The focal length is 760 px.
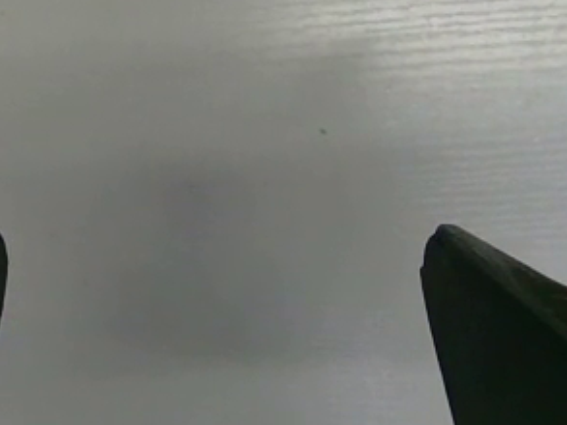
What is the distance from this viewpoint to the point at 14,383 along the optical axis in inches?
12.55

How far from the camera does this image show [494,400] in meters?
0.12

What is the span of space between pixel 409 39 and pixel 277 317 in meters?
0.12

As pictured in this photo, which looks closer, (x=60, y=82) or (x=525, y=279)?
(x=525, y=279)

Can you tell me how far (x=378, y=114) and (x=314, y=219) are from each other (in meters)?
0.05

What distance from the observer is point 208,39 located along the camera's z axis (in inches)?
11.31

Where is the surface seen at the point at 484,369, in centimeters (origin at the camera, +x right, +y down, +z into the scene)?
(3.0, 2.3, 12.0)

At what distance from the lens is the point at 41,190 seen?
30.2 centimetres

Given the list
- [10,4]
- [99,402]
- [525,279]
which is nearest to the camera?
[525,279]

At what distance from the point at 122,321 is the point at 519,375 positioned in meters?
0.23

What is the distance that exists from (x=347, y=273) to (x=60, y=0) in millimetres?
155

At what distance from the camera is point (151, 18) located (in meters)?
0.29

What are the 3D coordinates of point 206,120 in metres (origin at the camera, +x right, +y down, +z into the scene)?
(-0.030, -0.036, 0.293)

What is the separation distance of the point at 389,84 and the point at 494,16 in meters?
0.04

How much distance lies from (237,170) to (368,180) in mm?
51

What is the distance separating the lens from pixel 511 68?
28.3cm

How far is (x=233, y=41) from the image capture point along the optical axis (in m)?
0.29

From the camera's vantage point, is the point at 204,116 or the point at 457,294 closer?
the point at 457,294

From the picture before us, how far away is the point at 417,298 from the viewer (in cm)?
30.2

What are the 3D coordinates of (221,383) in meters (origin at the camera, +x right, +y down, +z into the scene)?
(-0.025, 0.068, 0.313)

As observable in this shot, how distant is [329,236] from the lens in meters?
0.30

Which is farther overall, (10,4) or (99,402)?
(99,402)

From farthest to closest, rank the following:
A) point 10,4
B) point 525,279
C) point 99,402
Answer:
point 99,402 → point 10,4 → point 525,279
